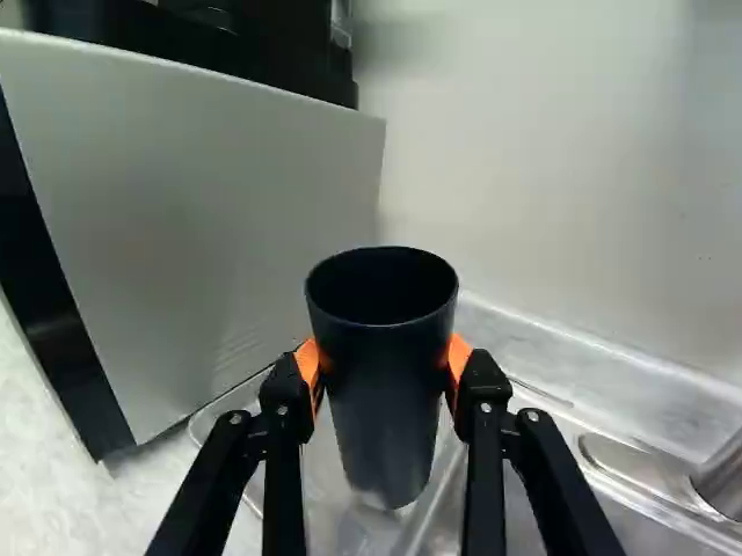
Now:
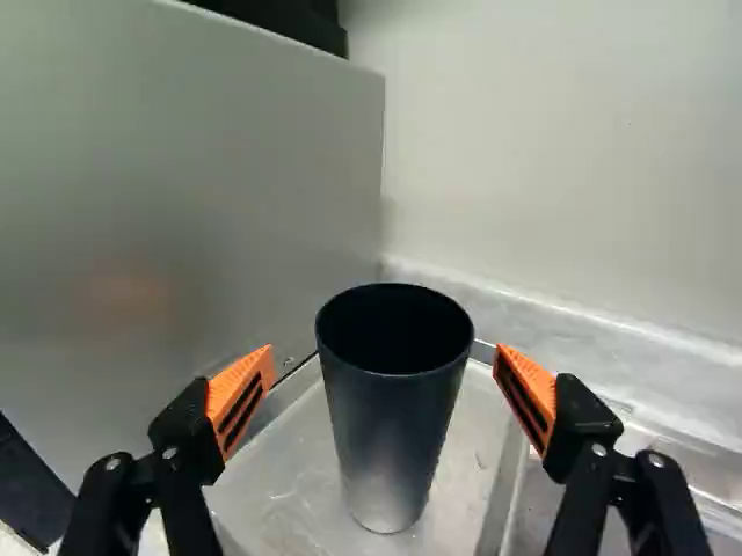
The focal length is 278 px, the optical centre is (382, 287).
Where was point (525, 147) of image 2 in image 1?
[494, 185]
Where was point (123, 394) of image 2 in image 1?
[174, 347]
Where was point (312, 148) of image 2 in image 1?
[324, 177]
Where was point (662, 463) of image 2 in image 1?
on the gripper
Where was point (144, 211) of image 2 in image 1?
[206, 219]
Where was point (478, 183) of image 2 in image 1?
[457, 210]
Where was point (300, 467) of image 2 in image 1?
hidden
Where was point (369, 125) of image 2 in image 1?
[370, 159]
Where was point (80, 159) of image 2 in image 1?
[174, 184]
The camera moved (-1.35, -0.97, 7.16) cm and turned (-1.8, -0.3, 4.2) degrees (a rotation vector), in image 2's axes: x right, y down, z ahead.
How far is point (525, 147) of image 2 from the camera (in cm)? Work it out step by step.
In image 1: (494, 185)
Lens distortion: small
Without the rotation = (494, 185) rotated by (1.8, 0.3, -4.2) degrees = (489, 167)
Parallax in x = 489 - 525 = -36 px
Pixels from centre = 489 - 382 = 107 px
Depth = (focal length · move right - pixels from centre · move ahead) / parallax = (278 · (-1.35) - 107 · 7.16) / (-36) = (-375.3 - 766.12) / (-36) = -1141.42 / (-36) = 31.7 cm
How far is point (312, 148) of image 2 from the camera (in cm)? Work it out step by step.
In image 1: (324, 177)
Lens distortion: small
Without the rotation = (324, 177) rotated by (1.8, 0.3, -4.2) degrees = (316, 171)
Parallax in y = 171 - 148 = 23 px
Pixels from centre = 171 - 287 = -116 px
Depth = (focal length · move down - pixels from centre · move ahead) / parallax = (278 · (-0.97) - (-116) · 7.16) / 23 = (-269.66 - (-830.56)) / 23 = 560.9 / 23 = 24.4 cm
